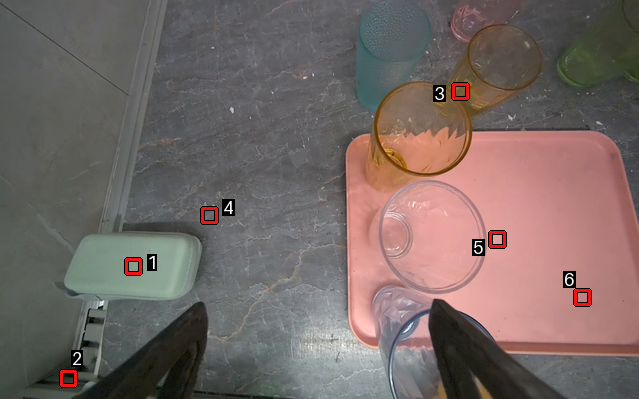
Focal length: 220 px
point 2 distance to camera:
32.3 centimeters
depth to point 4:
33.4 centimeters
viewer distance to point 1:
28.2 centimeters
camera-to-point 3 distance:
28.9 centimeters
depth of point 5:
30.4 centimeters
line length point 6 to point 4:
51.4 centimeters
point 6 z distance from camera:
28.6 centimeters
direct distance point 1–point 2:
21.2 centimeters
